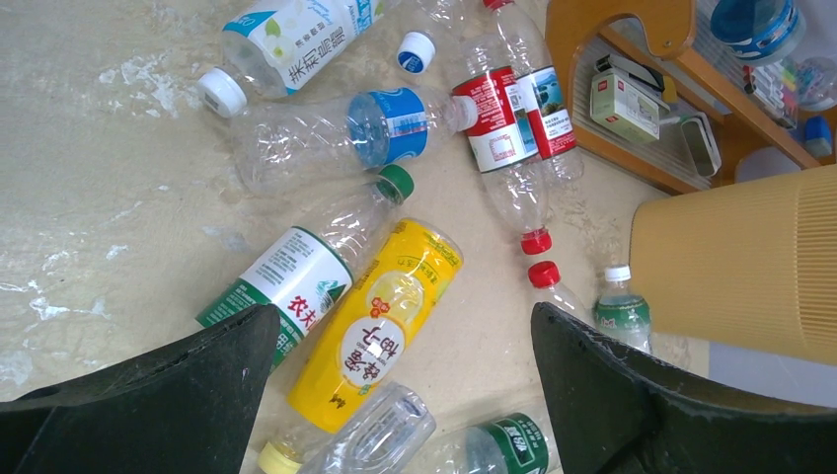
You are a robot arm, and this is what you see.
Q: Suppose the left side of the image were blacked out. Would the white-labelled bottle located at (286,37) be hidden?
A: Yes.
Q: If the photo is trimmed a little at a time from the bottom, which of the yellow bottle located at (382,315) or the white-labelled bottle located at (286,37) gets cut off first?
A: The yellow bottle.
